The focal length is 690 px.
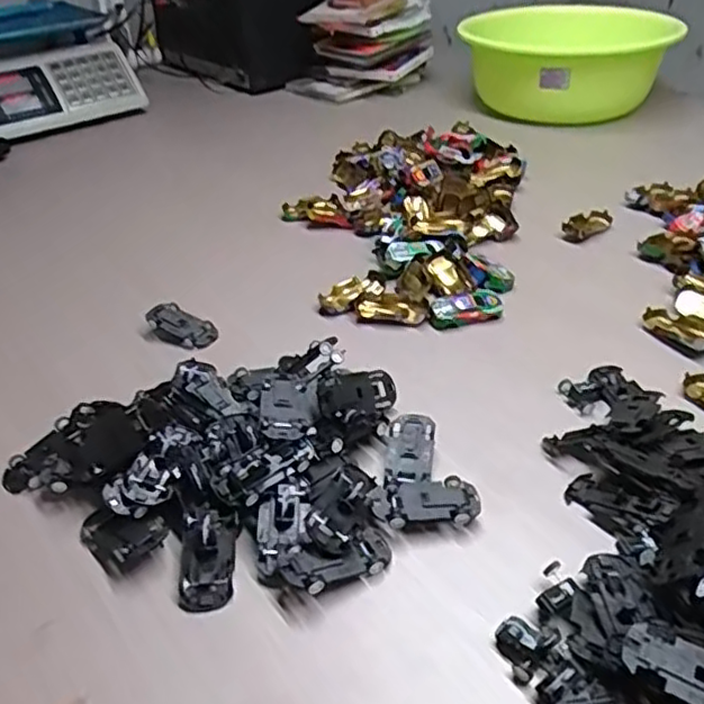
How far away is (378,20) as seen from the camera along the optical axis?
106.4 cm

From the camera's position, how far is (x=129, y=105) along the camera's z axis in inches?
44.08

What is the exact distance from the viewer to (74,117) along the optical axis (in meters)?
1.072

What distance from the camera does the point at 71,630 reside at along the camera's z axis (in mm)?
370

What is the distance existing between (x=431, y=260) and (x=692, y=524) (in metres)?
0.351

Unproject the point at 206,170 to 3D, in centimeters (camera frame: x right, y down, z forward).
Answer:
(-27.1, -33.8, 127.8)

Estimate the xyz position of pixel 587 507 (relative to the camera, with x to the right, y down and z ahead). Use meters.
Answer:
(0.144, 0.095, 0.419)

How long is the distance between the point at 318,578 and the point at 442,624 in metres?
0.070

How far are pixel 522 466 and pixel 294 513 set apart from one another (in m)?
0.157

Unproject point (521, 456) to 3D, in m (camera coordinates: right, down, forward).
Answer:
(0.114, 0.070, 0.464)

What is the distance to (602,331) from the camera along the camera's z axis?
572 millimetres

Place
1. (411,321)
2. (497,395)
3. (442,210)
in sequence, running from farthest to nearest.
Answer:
(442,210) → (411,321) → (497,395)

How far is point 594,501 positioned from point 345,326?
26.6cm

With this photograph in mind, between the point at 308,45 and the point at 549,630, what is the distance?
1.067 m

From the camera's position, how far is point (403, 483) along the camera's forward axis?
1.425 feet

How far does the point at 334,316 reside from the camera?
61.5cm

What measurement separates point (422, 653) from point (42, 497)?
26.4 cm

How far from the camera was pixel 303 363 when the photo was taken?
0.504 metres

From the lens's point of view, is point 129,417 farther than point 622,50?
No

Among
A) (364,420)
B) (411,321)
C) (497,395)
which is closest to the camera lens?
(364,420)

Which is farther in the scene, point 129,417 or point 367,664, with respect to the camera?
point 129,417

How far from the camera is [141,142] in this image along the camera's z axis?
119.2cm

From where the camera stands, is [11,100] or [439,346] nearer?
[439,346]
